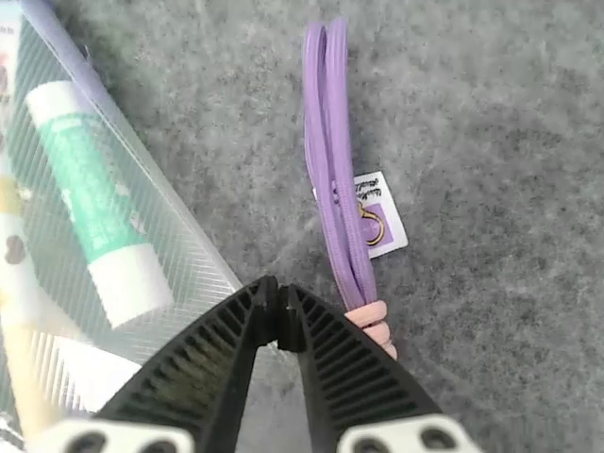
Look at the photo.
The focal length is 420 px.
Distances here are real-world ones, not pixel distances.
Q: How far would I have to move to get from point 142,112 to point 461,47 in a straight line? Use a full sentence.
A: The 3D distance between point 142,112 and point 461,47 comes to 12.7 centimetres.
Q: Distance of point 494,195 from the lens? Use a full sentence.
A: The camera sees point 494,195 at a depth of 15.7 centimetres.
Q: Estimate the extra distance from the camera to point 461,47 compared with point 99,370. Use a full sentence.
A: Point 461,47 is more remote from the camera than point 99,370 by 4.0 centimetres.
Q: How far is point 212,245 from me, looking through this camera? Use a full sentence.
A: Along the camera's viewing axis, point 212,245 is 15.1 centimetres out.
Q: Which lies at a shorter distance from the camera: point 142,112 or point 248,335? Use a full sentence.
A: Between point 248,335 and point 142,112, the nearer to the camera turns out to be point 248,335.
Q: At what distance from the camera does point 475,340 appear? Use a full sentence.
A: Looking through the camera, point 475,340 is about 14.5 centimetres away.
